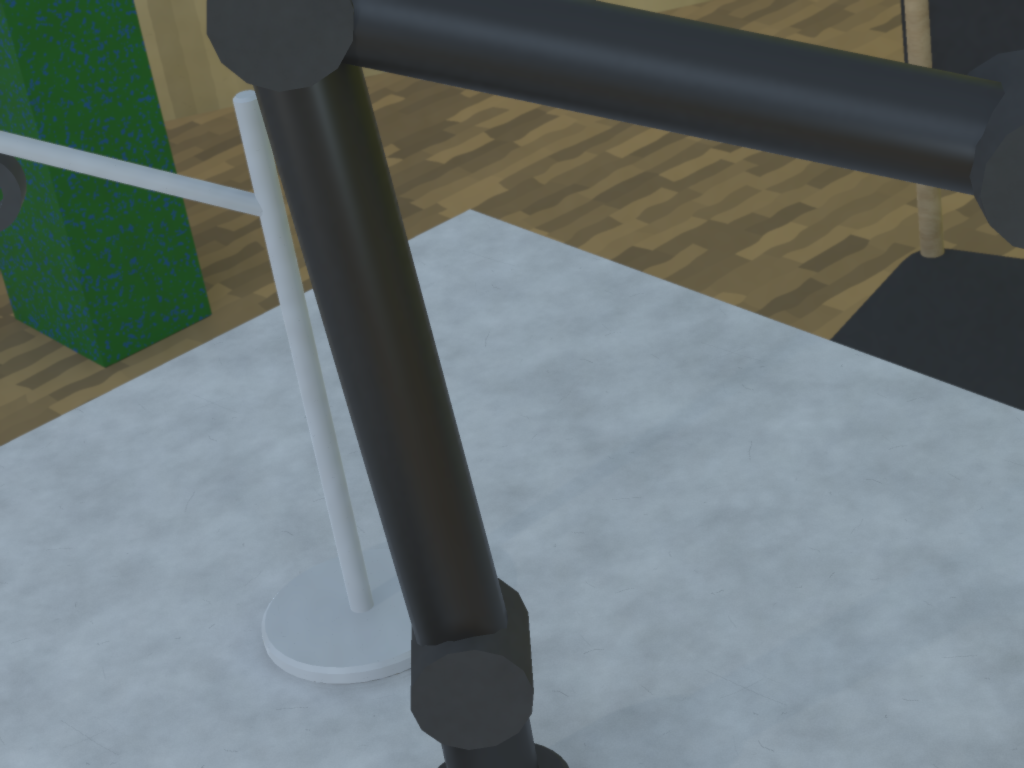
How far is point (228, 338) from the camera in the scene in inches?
72.89

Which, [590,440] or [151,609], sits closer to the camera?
[151,609]

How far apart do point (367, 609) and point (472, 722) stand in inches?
11.27

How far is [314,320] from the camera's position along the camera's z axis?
1856 millimetres

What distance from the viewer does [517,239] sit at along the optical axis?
6.345 feet

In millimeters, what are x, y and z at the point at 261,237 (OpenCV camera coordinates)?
(-468, -273, 4017)

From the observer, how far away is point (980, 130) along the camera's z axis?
3.054 feet

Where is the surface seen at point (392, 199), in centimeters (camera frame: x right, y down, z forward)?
(-5.8, -9.0, 104.6)

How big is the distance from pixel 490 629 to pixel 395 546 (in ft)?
0.238

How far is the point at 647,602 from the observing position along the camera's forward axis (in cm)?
142.7

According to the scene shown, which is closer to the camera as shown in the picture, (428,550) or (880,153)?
(880,153)

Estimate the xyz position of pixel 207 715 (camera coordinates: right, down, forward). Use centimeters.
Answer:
(-19.7, 21.5, 139.2)

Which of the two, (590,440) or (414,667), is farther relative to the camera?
(590,440)

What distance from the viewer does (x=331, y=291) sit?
105.3 cm

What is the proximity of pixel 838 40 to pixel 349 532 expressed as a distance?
10.554 ft

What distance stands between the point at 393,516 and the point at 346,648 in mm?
310

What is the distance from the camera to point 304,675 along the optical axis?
140.3cm

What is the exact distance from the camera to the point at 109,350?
3.643 meters

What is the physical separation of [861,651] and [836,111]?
1.654 ft

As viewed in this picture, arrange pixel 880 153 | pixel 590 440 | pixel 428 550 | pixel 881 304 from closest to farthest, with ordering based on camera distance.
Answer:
pixel 880 153, pixel 428 550, pixel 590 440, pixel 881 304

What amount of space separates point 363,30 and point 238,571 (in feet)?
2.121

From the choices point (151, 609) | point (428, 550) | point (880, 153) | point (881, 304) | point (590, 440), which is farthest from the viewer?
point (881, 304)

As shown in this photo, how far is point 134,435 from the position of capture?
172.8 cm
